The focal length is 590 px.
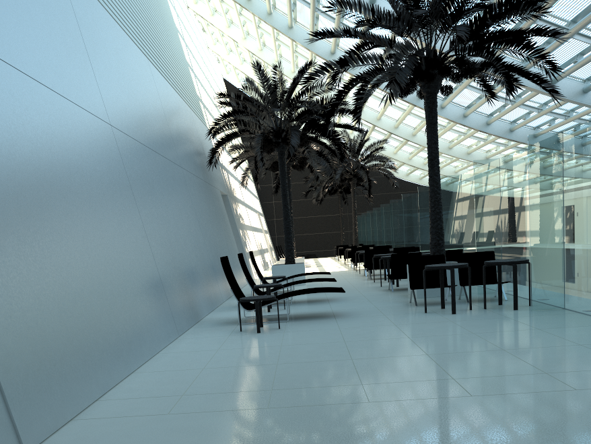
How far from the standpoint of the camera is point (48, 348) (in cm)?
464

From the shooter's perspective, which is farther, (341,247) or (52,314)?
(341,247)

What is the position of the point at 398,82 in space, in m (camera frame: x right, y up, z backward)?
(1.81, 2.41, -10.93)

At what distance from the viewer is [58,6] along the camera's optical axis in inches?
327

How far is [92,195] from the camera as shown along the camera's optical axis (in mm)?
7033

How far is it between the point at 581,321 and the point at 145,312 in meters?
5.76

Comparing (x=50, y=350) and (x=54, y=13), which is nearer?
(x=50, y=350)

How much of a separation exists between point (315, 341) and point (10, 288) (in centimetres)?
417

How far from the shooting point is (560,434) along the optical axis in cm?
357

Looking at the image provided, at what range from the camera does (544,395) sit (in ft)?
14.6

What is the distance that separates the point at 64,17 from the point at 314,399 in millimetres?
6410

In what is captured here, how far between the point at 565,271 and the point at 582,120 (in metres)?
14.1

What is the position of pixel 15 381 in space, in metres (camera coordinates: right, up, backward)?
(-1.99, -1.12, -4.01)

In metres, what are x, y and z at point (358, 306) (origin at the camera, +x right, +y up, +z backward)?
(1.21, -1.62, -11.23)

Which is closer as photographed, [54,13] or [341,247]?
[54,13]

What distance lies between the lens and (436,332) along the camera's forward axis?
25.2ft

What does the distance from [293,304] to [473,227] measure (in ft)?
15.4

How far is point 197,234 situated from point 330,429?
380 inches

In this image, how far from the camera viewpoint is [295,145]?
1659 centimetres

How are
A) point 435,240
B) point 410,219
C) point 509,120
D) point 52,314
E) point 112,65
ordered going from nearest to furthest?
1. point 52,314
2. point 112,65
3. point 435,240
4. point 410,219
5. point 509,120

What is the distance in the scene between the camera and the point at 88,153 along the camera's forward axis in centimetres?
743

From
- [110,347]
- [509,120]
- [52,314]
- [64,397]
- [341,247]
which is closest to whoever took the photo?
[64,397]

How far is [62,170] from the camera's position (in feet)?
20.9
